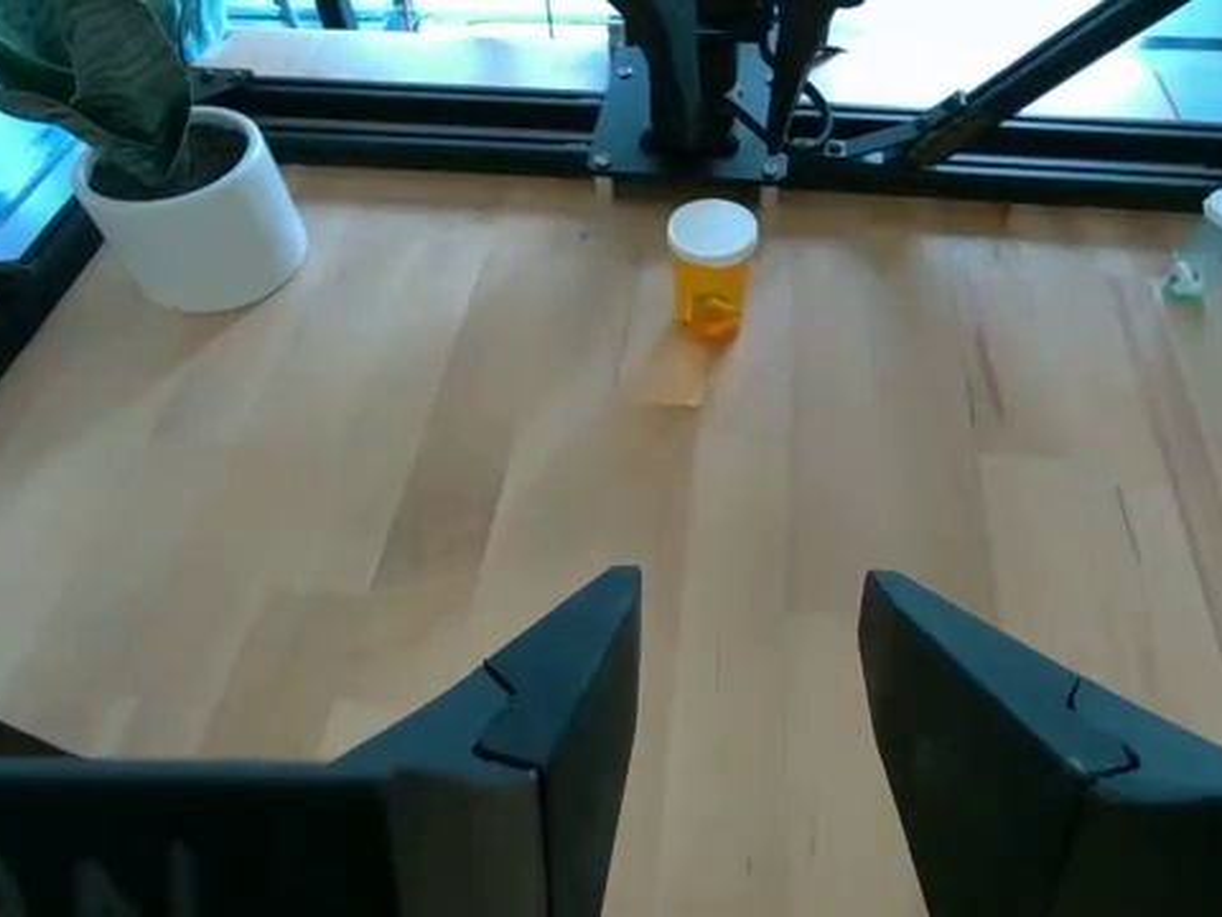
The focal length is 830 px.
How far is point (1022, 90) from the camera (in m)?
0.484
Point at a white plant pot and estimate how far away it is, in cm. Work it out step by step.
Position in the image: (210, 243)
Edges: (115, 252), (280, 178)
Apparent span = √((280 - 115)² + (252 - 178)²) = 181 px
Real span ≈ 9.7 cm
Distance from the camera = focal length · real span / apparent span = 830 · 9.7 / 181 = 44.5 cm
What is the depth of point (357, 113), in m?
0.590
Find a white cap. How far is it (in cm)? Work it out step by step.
Position in the image: (714, 225)
Edges: (668, 233), (757, 233)
Apparent span = 757 - 668 = 89 px
Real span ≈ 4.5 cm
Distance from the camera = focal length · real span / apparent span = 830 · 4.5 / 89 = 42.0 cm
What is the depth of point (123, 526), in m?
0.397
